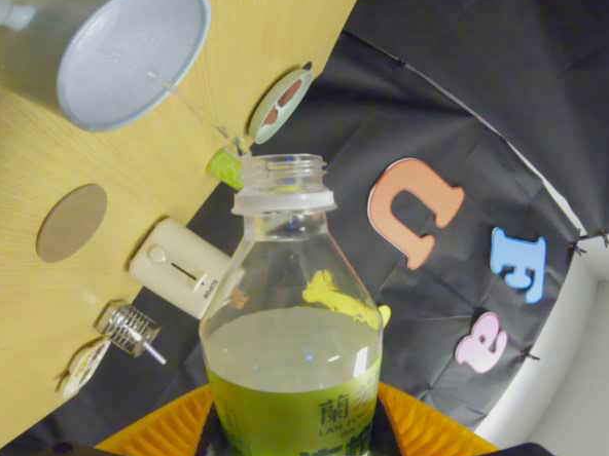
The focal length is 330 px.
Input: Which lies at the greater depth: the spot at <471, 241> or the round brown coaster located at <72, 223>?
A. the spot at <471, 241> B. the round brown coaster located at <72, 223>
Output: A. the spot at <471, 241>
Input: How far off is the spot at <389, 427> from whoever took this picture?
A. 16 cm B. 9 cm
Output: B. 9 cm
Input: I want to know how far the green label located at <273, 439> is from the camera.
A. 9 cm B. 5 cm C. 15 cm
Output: A. 9 cm
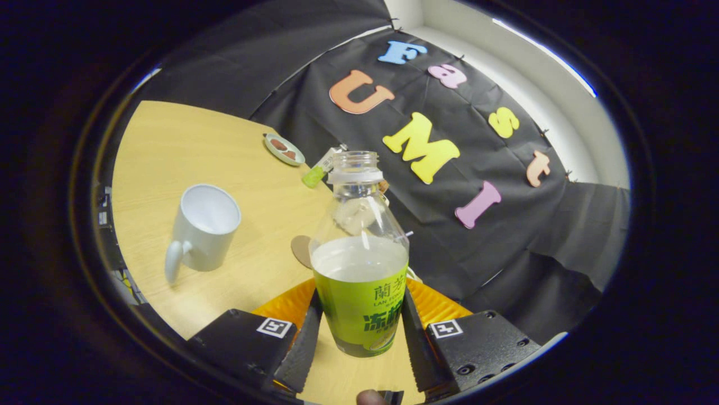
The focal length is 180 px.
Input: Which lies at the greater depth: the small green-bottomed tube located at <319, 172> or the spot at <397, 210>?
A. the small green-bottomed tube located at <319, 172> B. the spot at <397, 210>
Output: B. the spot at <397, 210>
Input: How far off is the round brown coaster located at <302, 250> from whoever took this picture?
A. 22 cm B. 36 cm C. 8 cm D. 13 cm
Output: B. 36 cm
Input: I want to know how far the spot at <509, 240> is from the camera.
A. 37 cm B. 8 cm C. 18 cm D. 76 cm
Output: D. 76 cm
